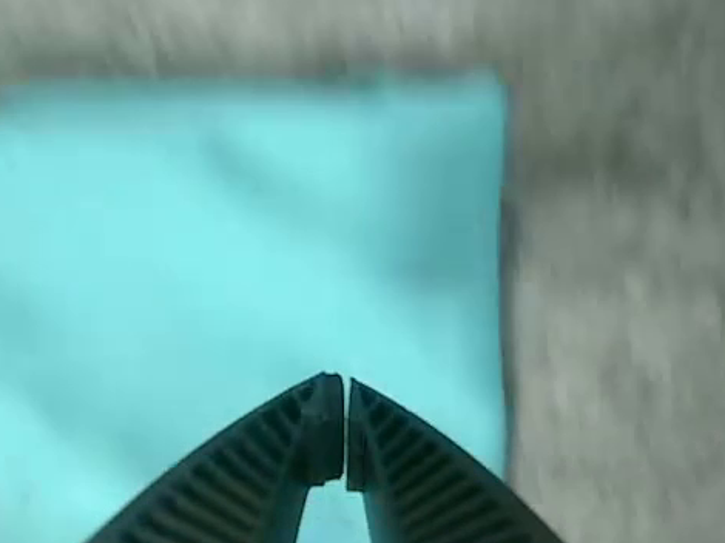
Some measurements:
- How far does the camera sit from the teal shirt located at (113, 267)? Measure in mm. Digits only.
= 188
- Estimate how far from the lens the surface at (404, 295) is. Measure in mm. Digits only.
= 178
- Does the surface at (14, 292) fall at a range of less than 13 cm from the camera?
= no
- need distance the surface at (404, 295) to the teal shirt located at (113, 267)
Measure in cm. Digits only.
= 7.8
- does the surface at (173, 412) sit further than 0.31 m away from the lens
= no
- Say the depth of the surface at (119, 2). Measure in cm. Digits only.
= 17.6
